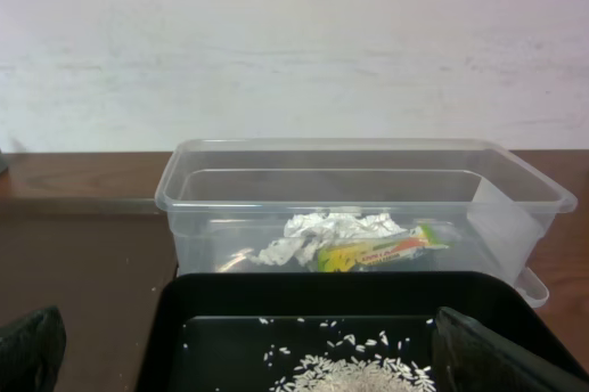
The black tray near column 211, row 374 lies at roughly 265 millimeters from the camera.
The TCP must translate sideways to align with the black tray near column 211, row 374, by 23 millimeters left.
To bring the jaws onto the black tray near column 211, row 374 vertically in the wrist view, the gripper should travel 151 millimeters down.
